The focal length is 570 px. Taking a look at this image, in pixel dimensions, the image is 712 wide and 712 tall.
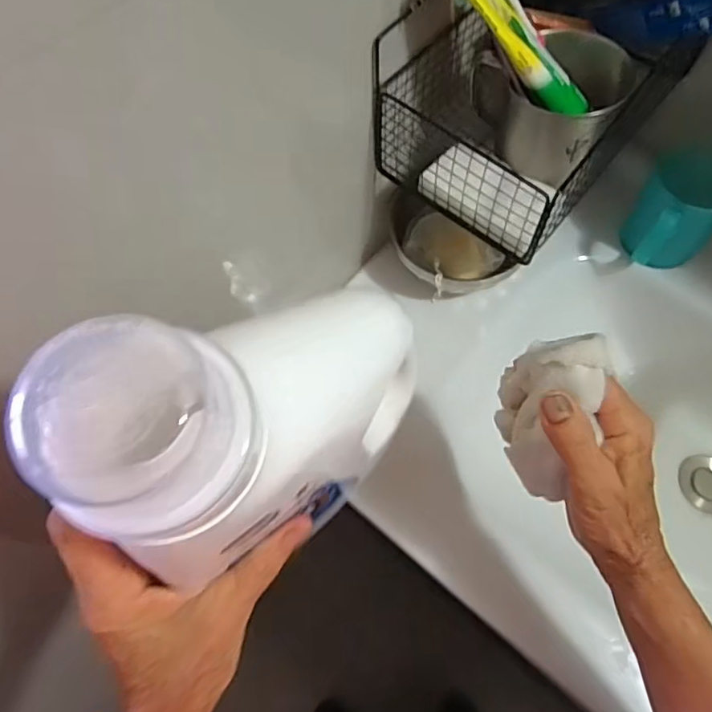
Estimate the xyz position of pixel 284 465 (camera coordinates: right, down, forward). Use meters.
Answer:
(-0.025, 0.038, 0.209)

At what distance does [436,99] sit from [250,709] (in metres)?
1.063

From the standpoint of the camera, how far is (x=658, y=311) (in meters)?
0.584

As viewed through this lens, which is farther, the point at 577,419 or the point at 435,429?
the point at 435,429

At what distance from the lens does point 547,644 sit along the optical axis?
431mm

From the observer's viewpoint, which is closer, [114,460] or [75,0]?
[114,460]

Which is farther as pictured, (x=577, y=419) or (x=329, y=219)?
(x=329, y=219)

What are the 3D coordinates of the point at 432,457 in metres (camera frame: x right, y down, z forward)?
(0.065, 0.084, 0.486)

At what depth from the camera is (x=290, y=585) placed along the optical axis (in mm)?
1123

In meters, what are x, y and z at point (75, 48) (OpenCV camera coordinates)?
(-0.215, -0.237, 0.431)

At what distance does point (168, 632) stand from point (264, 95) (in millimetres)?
421

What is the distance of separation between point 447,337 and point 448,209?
149 mm

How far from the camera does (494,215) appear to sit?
41.1cm

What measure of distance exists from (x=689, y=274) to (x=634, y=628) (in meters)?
0.376

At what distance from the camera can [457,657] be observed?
1086 mm

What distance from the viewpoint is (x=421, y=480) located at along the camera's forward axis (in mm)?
481

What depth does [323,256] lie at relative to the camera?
0.532 m

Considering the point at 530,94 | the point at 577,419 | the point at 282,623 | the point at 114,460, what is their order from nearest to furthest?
1. the point at 114,460
2. the point at 577,419
3. the point at 530,94
4. the point at 282,623

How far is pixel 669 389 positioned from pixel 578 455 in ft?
1.327

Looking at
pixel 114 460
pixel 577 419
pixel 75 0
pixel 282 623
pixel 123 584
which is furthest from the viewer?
pixel 282 623

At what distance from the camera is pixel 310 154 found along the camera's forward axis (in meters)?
0.505

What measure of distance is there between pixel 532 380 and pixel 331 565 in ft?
2.981

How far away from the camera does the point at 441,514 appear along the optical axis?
474mm
